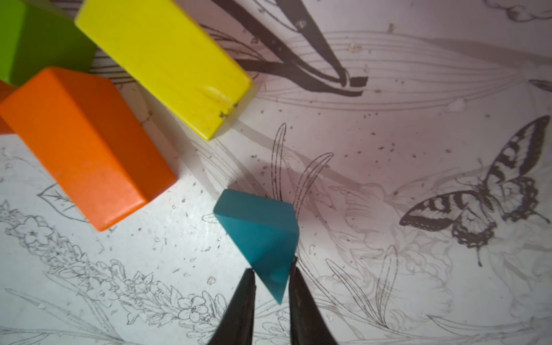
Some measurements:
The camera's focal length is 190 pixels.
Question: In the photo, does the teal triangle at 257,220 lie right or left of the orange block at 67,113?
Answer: Right

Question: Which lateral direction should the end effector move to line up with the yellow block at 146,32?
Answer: Left

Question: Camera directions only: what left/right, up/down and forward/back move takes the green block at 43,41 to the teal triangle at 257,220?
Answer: Right: 8.5cm, then down: 7.0cm, then forward: 1.2cm

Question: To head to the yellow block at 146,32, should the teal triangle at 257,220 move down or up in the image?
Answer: Up

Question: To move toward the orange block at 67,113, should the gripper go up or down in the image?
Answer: Up

